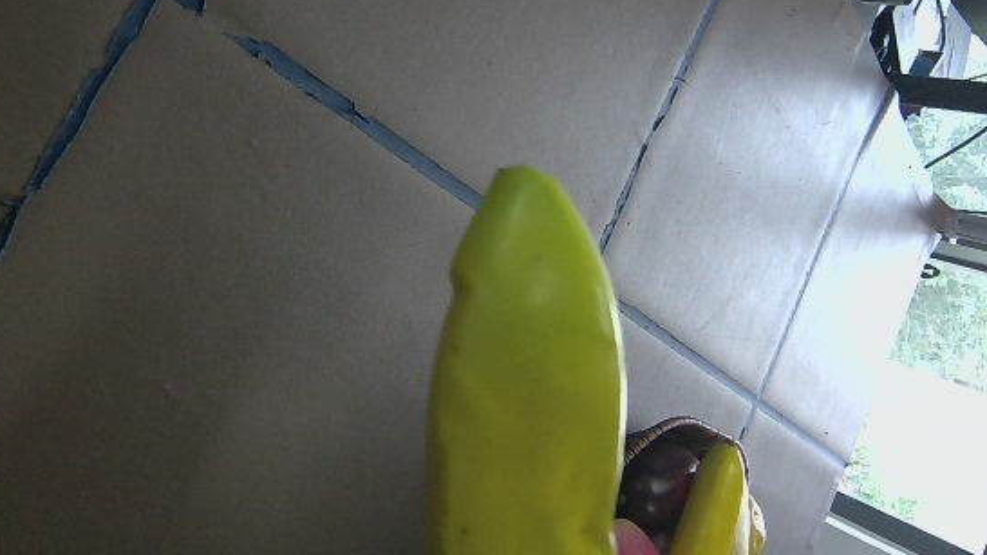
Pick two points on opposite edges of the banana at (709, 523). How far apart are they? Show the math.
Real size ≈ 4.2 cm
Opposite edges: (681, 514), (734, 532)
Apparent size = sqrt((734 - 681)^2 + (532 - 514)^2) = 56 px
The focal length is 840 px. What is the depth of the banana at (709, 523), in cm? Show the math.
Depth = focal length * real size / apparent size = 840 * 4.2 / 56 = 63.0 cm
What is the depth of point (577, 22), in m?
0.56
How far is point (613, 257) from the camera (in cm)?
64.9
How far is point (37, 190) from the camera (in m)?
0.34
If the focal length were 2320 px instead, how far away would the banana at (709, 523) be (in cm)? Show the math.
Depth = focal length * real size / apparent size = 2320 * 4.2 / 56 = 174.0 cm
